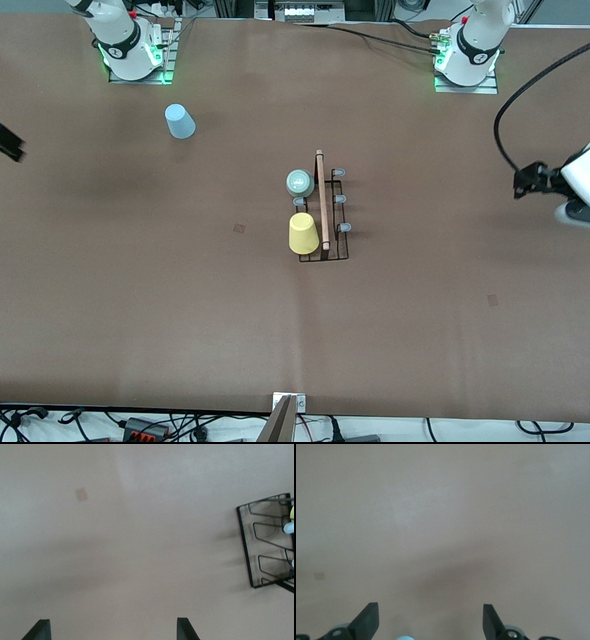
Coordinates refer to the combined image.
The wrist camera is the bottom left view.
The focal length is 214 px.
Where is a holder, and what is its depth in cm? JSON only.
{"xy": [266, 545], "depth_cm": 55.9}
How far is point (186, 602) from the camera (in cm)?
58.0
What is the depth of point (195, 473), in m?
0.522
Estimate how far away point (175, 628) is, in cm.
59.3
